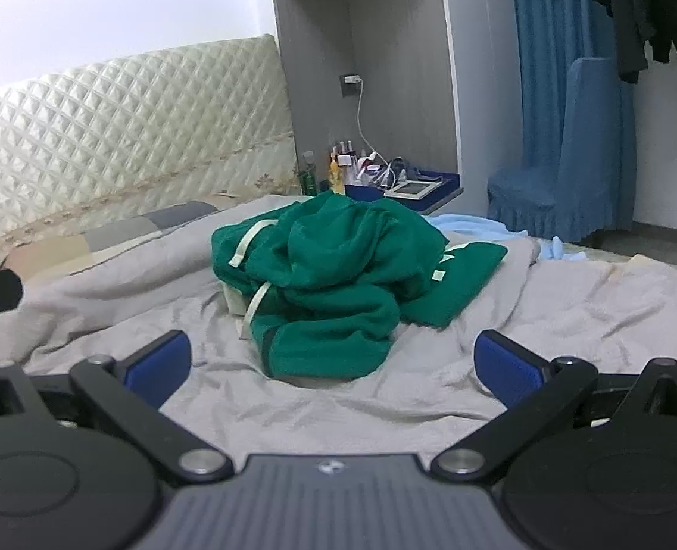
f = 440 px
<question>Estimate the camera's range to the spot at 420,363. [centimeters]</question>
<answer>57.1</answer>
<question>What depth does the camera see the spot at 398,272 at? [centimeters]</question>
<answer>67.9</answer>
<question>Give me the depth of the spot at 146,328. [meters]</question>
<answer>0.688</answer>
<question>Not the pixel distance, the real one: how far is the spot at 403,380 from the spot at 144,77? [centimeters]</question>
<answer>107.6</answer>
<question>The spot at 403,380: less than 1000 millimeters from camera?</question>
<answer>Yes</answer>
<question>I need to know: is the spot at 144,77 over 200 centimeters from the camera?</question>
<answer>No</answer>
